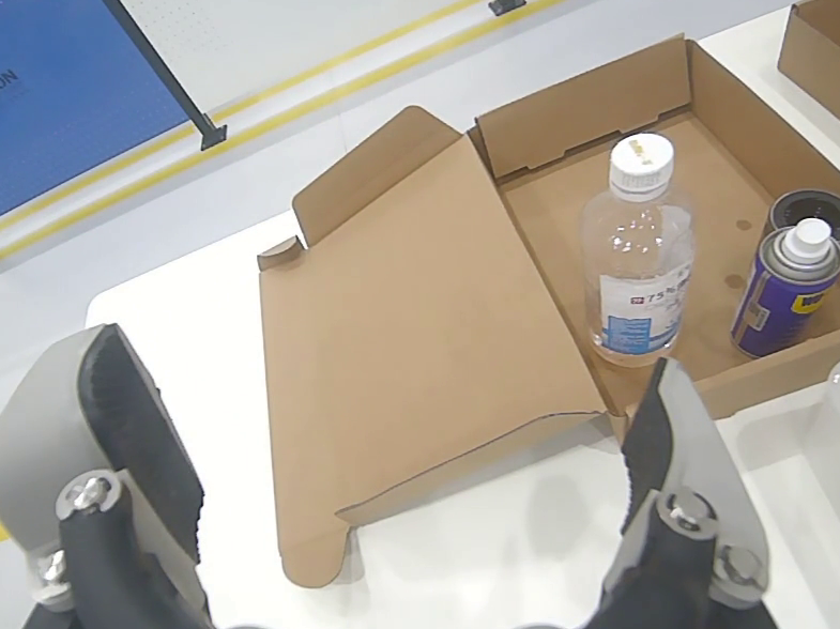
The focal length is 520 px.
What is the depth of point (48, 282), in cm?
224.1
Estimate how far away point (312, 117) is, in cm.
219.3
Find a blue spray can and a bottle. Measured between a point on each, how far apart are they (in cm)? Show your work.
Blue spray can: pixel (799, 264), depth: about 28.5 cm
Bottle: pixel (638, 226), depth: about 27.8 cm
Gap across the image: about 10.1 cm
Depth gap = 28.5 - 27.8 = 0.7 cm
Total distance = sqrt(gap across the image^2 + depth gap^2) = sqrt(10.1^2 + 0.7^2) = 10.1 cm
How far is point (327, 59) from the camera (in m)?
2.326
